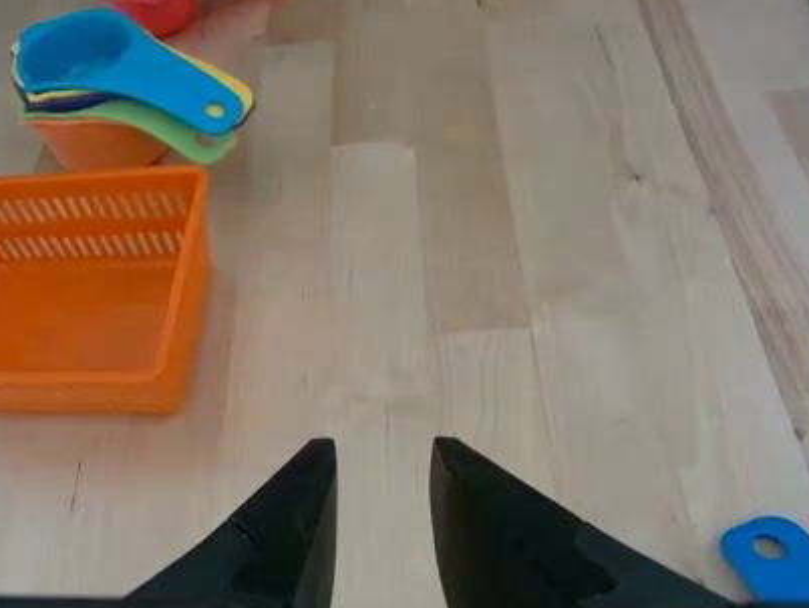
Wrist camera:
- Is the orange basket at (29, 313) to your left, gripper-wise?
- yes
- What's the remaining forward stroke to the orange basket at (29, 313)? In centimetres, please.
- 23.5 cm
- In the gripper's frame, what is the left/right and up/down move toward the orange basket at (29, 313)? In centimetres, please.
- 16.6 cm to the left; 4.5 cm down
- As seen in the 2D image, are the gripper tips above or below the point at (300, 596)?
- above
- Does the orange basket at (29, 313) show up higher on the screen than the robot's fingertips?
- yes
